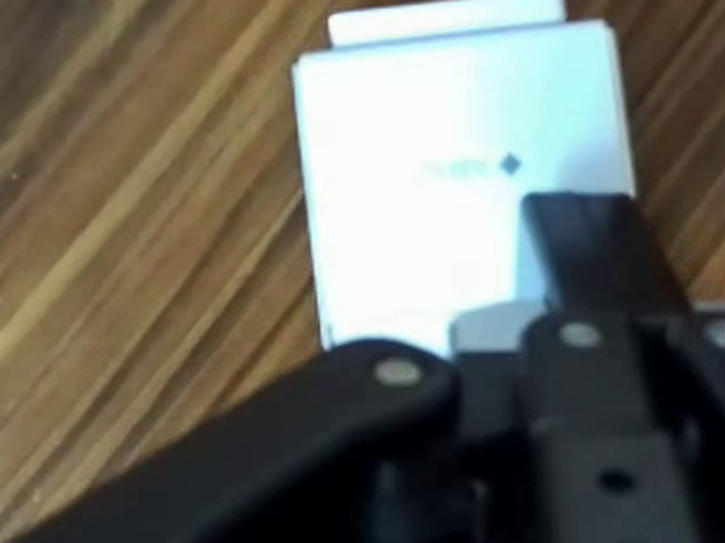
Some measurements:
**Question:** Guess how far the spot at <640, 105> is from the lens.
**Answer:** 0.192 m, roughly.

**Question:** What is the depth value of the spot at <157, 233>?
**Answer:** The depth is 0.192 m.

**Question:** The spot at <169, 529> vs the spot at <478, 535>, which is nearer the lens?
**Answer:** It's the spot at <169, 529>.

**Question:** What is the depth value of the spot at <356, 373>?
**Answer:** It's 0.120 m away.

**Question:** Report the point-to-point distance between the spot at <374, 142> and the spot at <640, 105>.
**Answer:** Straight line: 0.042 m.

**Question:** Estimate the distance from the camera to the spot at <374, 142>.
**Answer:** Roughly 0.179 m.

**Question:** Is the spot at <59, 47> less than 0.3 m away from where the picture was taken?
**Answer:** yes

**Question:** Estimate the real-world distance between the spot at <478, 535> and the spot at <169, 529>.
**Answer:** Roughly 0.039 m.

